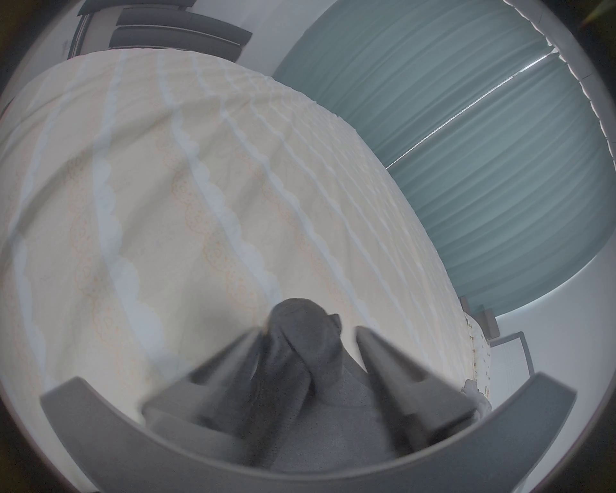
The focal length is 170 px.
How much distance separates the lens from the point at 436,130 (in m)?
0.846

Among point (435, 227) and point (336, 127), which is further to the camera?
point (435, 227)

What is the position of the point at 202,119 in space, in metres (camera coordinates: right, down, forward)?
(-0.122, -0.148, 0.144)

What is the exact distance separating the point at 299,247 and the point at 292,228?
2.1 cm

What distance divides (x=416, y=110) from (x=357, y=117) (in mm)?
482

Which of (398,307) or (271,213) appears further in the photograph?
(398,307)

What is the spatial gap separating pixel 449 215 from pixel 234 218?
1484 mm

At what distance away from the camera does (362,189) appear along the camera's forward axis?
36.0cm

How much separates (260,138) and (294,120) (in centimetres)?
17.8

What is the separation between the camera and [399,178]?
3.807 ft

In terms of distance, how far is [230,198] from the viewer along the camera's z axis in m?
0.127

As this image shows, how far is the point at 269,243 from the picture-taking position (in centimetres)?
13.3

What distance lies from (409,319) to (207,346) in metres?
0.290

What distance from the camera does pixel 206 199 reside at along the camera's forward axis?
112 mm

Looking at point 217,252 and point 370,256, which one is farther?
point 370,256

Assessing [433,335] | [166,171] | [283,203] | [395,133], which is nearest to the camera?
[166,171]

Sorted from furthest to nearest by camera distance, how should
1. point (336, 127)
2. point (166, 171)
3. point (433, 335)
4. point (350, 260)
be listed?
point (336, 127)
point (433, 335)
point (350, 260)
point (166, 171)

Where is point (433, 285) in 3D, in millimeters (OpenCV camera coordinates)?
(408, 124, 456)

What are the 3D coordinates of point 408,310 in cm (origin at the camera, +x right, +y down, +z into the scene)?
(17.6, 11.1, 25.2)

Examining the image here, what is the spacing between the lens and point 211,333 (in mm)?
79

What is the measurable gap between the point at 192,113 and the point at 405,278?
0.420m

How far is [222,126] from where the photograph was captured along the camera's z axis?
159mm

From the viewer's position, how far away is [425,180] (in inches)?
41.32
